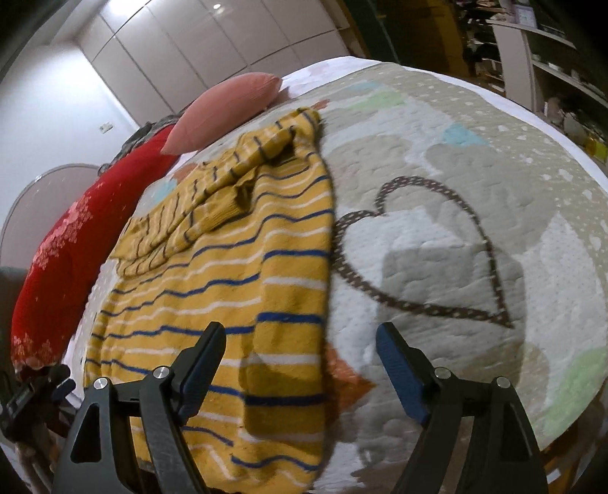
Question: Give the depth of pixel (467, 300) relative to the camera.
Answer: 10.0 centimetres

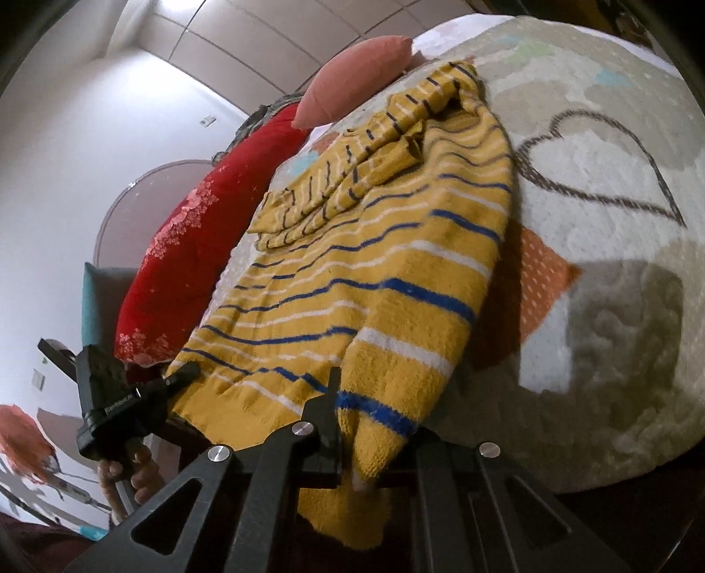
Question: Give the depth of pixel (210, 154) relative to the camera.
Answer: 170.0 centimetres

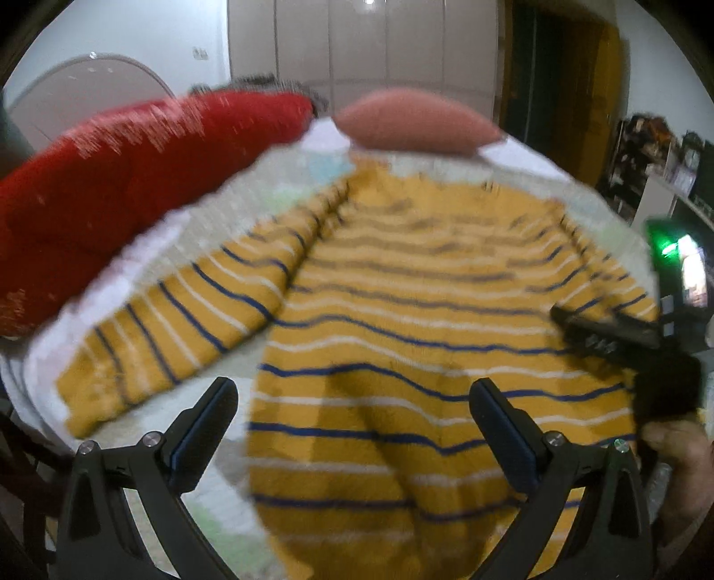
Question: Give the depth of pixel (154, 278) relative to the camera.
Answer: 25.3 centimetres

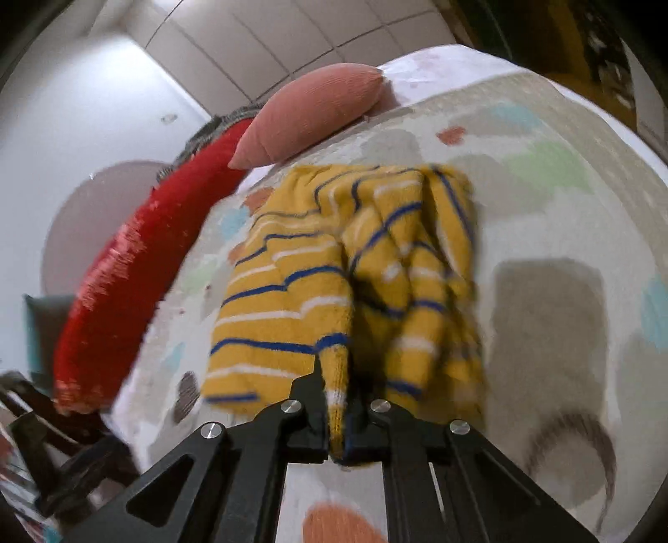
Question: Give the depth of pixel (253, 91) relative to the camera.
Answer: 164.3 centimetres

